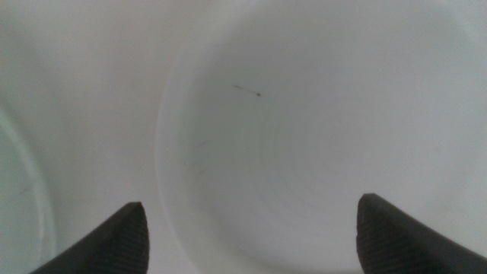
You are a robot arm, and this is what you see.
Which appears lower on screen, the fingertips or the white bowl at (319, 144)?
the fingertips

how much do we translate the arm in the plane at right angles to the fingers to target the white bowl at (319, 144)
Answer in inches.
right: 1.3 inches, up: 0.1 inches

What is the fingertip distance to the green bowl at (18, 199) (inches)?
roughly 4.5 inches

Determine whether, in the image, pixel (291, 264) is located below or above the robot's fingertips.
below

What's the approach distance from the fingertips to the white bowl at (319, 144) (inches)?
roughly 2.4 inches

